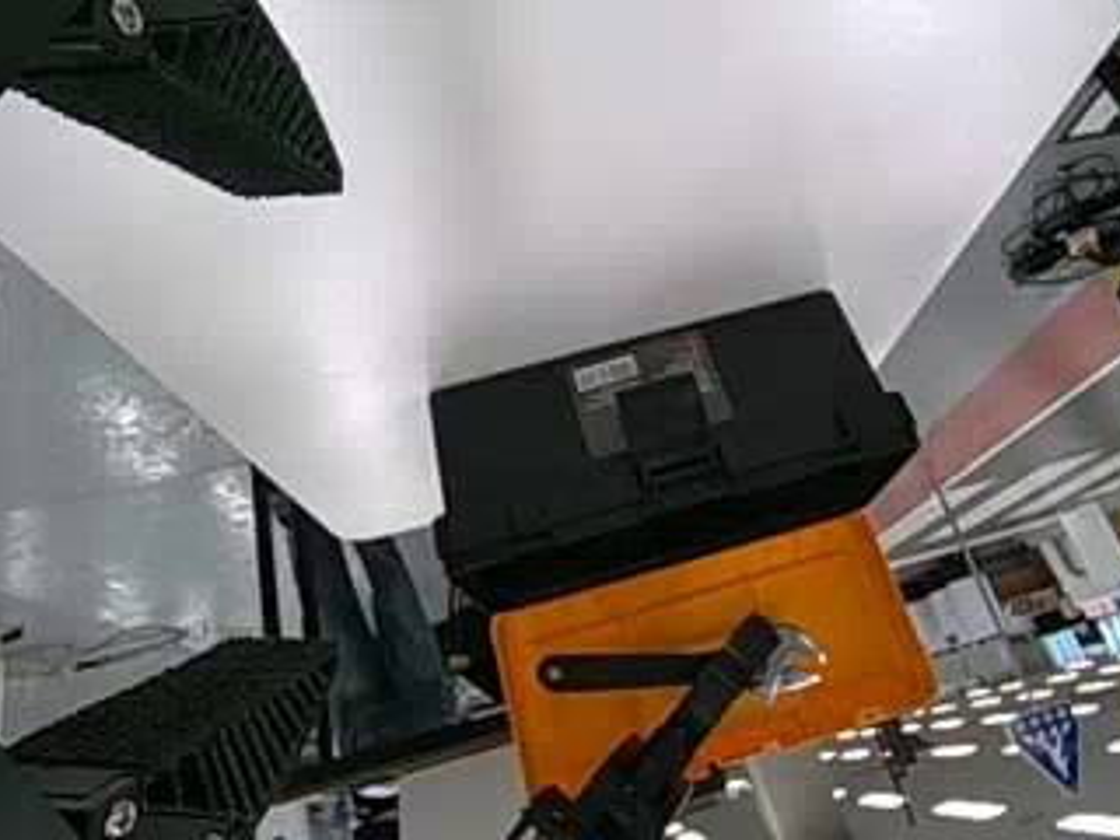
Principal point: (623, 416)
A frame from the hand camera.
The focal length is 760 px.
Using the camera axes x right, y up, z backward, what are the x, y, z coordinates of the blue-and-white sign in centimeters?
(234.3, -175.9, -422.4)
